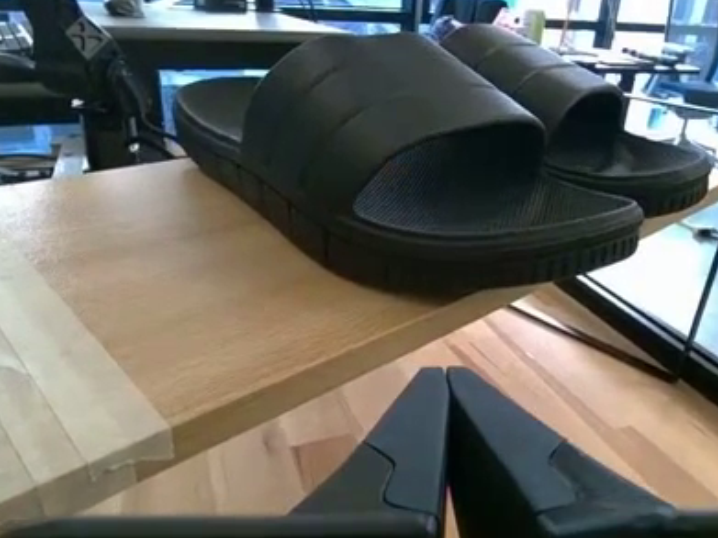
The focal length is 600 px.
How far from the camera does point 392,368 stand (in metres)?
0.409

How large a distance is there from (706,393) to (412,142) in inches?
12.96

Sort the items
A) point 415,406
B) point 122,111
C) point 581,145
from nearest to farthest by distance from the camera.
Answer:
point 415,406 < point 581,145 < point 122,111

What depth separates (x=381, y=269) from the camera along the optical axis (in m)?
0.186

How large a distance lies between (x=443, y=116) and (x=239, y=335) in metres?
0.096

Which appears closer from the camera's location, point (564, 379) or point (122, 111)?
point (564, 379)

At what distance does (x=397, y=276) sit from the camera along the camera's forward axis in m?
0.184

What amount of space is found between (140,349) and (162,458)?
0.038 metres

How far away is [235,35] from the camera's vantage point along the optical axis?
106.3cm

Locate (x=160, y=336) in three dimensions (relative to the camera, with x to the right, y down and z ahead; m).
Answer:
(-0.055, 0.019, 0.170)

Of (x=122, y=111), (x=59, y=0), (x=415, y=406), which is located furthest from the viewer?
(x=122, y=111)

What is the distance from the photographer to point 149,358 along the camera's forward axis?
0.160m

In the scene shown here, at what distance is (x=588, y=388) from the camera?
0.396m

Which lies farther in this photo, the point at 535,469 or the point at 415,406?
the point at 415,406

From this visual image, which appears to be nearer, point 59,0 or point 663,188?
point 663,188

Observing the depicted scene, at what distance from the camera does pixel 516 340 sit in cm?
44.8

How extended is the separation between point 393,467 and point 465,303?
0.419 ft

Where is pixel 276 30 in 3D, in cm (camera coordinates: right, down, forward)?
(-14.7, -43.1, 110.0)

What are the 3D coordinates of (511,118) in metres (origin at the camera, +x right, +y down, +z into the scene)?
(0.054, -0.053, 0.211)

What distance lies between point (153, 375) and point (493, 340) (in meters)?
0.333

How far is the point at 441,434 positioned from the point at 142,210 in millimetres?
210

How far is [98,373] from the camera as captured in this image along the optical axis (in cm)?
15.3

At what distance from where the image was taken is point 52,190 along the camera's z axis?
270mm
